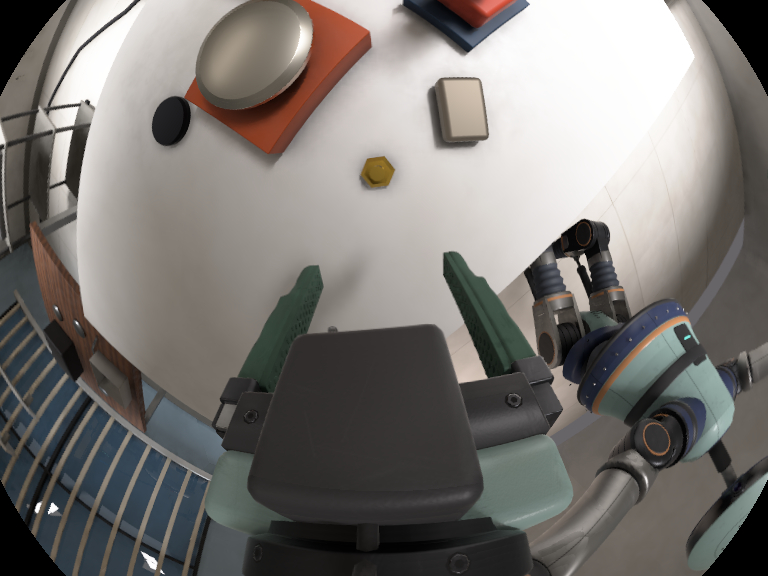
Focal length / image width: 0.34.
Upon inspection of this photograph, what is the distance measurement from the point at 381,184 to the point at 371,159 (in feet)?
0.122

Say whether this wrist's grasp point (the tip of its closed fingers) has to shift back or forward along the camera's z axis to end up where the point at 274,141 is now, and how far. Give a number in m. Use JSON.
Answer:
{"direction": "forward", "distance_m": 0.095}

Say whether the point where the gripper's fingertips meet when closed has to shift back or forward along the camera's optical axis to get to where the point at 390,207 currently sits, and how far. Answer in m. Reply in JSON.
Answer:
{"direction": "forward", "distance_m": 0.194}

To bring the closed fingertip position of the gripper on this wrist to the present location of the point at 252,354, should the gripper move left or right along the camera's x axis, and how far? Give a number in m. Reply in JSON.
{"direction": "left", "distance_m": 0.051}

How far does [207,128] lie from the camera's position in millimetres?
286

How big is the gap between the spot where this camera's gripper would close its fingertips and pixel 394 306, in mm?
283

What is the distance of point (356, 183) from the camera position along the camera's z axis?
0.344 m

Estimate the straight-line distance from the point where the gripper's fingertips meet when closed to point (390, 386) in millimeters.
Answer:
133

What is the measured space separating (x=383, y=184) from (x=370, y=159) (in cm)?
3.9

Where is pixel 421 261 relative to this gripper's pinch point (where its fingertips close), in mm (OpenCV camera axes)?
(61, -30, 236)

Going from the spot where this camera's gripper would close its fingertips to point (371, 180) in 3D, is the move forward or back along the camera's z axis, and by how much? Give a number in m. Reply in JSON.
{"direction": "forward", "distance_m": 0.157}

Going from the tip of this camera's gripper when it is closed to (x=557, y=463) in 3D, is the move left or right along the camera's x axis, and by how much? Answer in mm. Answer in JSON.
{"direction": "right", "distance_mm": 38}

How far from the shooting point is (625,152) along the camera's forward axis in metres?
0.281

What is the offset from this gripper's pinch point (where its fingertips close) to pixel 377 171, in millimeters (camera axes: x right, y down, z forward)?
(-7, -134, 133)

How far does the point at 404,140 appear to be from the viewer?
0.313m

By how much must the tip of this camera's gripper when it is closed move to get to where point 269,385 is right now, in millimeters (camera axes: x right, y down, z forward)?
(-39, 47, -87)

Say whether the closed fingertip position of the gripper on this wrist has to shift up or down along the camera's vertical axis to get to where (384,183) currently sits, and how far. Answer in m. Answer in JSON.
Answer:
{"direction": "up", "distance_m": 0.128}

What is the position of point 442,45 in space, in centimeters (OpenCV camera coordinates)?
(8.0, -33.2, 23.7)

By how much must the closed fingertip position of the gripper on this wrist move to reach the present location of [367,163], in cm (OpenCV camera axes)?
(-2.0, -15.3, 14.7)

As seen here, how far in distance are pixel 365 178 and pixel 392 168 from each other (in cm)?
3.9
